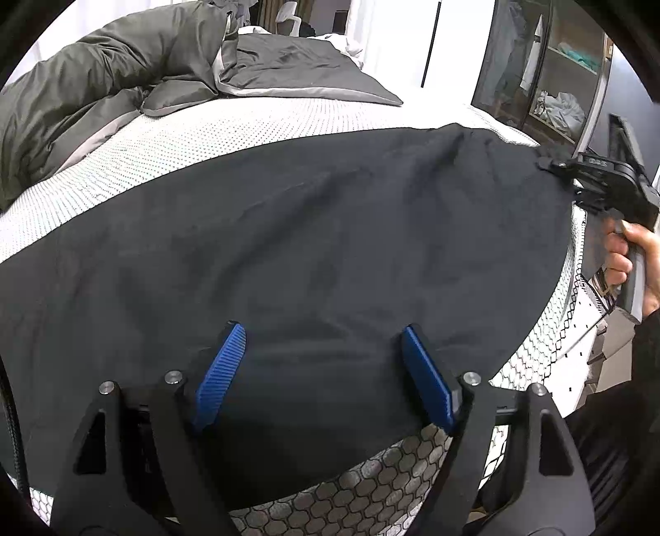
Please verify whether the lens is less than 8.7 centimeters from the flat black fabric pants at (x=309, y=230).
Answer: Nope
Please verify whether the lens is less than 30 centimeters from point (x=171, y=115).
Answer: Nope
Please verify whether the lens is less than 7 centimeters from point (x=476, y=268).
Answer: Nope
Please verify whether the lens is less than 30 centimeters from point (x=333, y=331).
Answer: Yep
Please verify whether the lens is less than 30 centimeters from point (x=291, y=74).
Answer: Nope
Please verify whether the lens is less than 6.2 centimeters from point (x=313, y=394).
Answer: Nope
